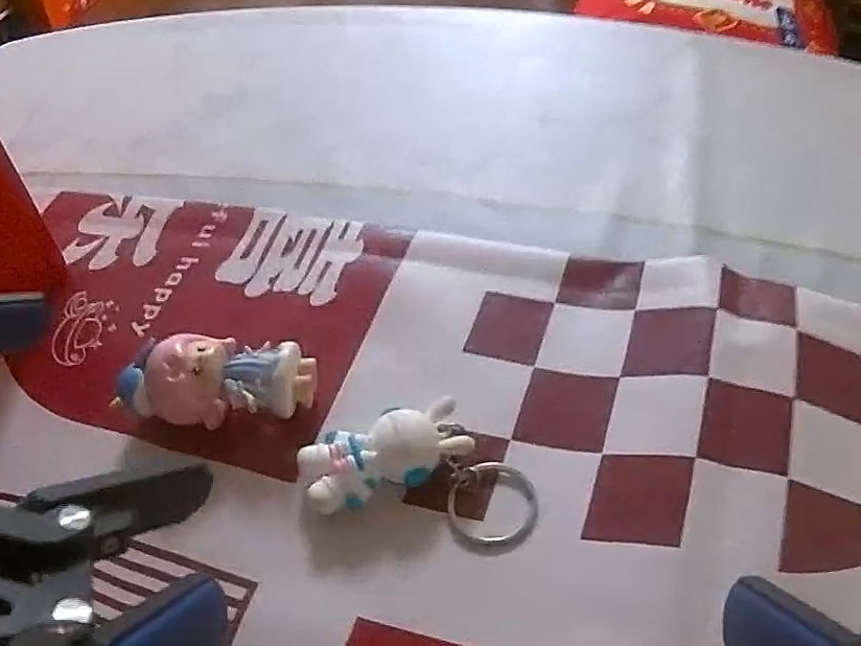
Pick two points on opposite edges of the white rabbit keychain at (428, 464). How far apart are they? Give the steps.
Real size ≈ 7.3 cm
Opposite edges: (318, 441), (533, 487)
Size in the image = √((533 - 318)² + (487 - 441)²) = 220 px
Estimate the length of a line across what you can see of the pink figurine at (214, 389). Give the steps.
Real size ≈ 3.1 cm
Opposite edges: (212, 427), (218, 340)
Size in the image = √((218 - 212)² + (427 - 340)²) = 87 px
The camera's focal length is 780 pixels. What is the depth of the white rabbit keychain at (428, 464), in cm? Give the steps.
Depth = focal length × real size / size in the image = 780 × 7.3 / 220 = 25.9 cm
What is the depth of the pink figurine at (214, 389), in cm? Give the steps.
Depth = focal length × real size / size in the image = 780 × 3.1 / 87 = 27.8 cm
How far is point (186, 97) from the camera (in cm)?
42.0
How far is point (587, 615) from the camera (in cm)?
22.8
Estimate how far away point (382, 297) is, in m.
0.310
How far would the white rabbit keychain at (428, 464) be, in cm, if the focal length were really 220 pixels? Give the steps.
Depth = focal length × real size / size in the image = 220 × 7.3 / 220 = 7.3 cm
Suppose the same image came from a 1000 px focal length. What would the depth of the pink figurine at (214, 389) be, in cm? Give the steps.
Depth = focal length × real size / size in the image = 1000 × 3.1 / 87 = 35.6 cm
